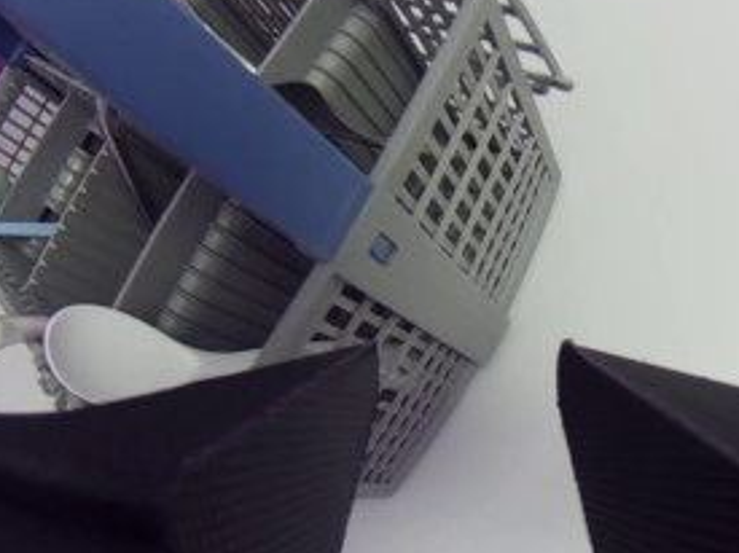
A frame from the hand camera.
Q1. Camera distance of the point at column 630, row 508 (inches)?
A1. 2.9 in

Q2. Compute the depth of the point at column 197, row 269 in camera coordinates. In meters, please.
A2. 0.170 m

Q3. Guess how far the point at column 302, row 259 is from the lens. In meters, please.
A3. 0.192 m

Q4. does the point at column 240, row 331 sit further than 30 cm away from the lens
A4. No

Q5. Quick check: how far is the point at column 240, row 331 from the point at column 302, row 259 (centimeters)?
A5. 3.0 cm

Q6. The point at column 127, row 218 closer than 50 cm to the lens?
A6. Yes

